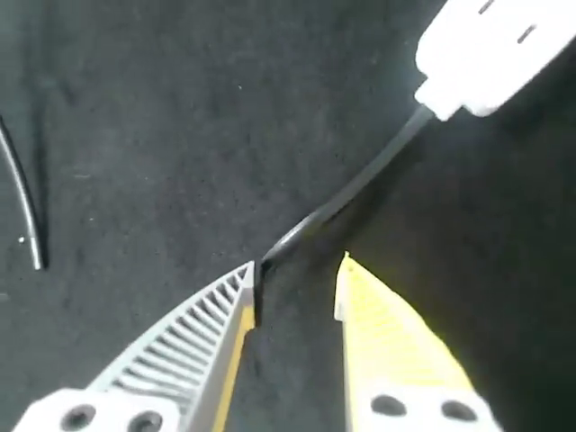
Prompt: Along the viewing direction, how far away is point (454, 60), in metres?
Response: 0.101 m.

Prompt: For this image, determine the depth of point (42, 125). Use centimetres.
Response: 14.4 cm.

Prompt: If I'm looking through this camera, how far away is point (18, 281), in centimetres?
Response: 15.1 cm.

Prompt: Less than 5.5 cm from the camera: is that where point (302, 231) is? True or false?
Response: False.

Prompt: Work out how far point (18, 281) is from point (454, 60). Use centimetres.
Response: 16.2 cm.

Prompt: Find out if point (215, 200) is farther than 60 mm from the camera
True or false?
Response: True.

